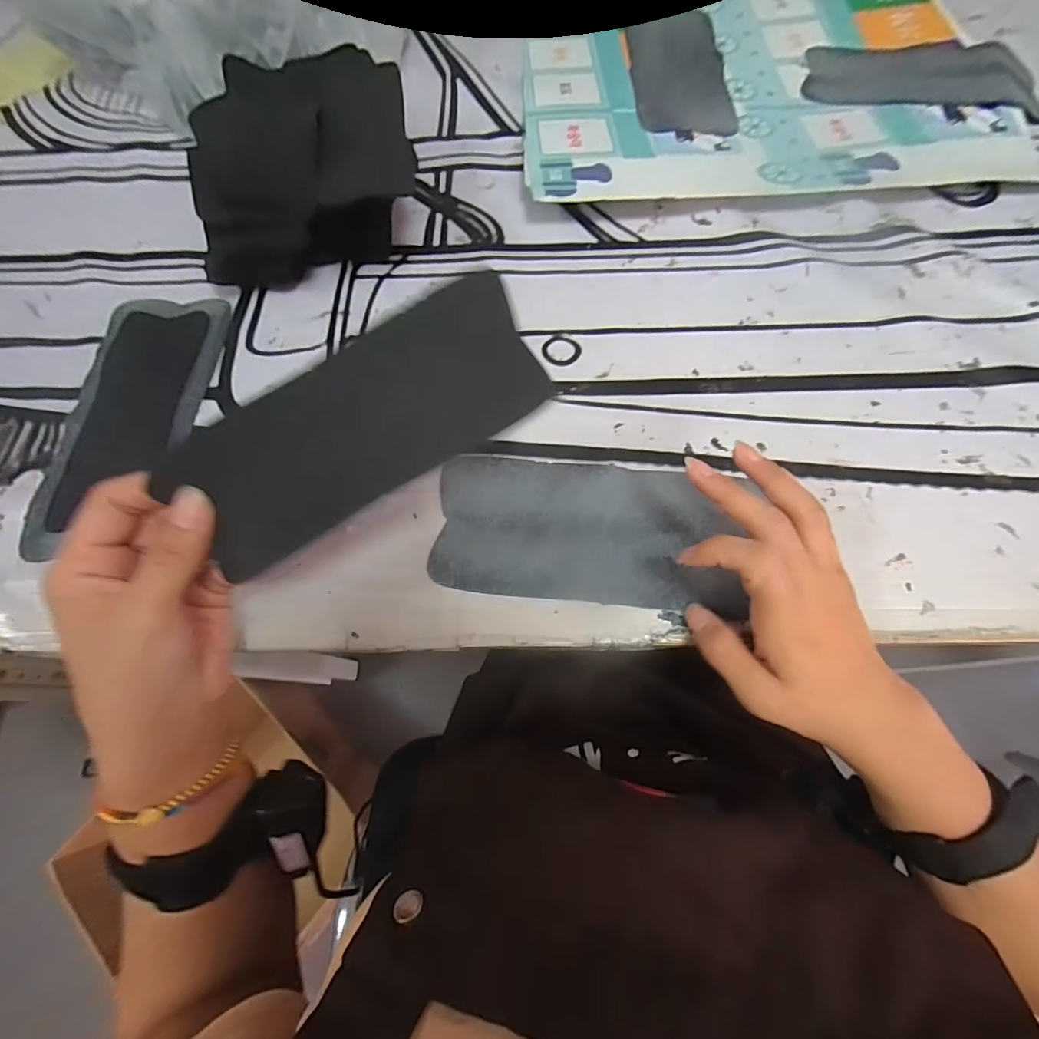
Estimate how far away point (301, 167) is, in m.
0.335
